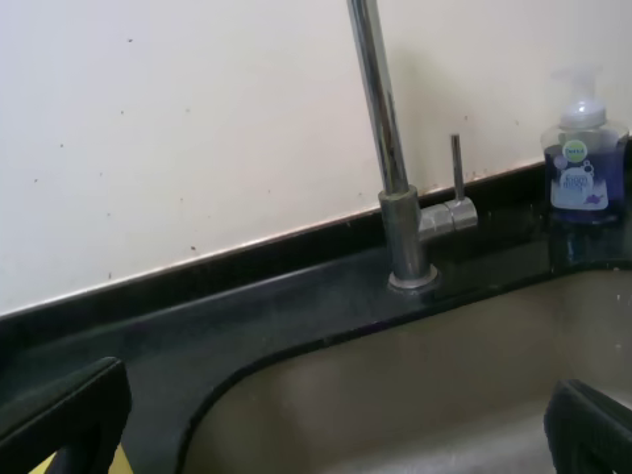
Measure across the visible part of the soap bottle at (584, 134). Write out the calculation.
Actual span ≈ 17.2 cm
Edges: (584, 67), (584, 223)
Span in the image = 223 - 67 = 156 px
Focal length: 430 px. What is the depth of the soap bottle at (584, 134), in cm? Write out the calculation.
Distance = focal length × actual span / span in the image = 430 × 17.2 / 156 = 47.4 cm
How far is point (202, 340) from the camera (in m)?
0.44
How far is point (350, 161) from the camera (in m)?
0.51
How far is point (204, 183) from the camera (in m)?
0.49
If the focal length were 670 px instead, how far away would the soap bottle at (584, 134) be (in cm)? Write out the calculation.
Distance = focal length × actual span / span in the image = 670 × 17.2 / 156 = 73.9 cm
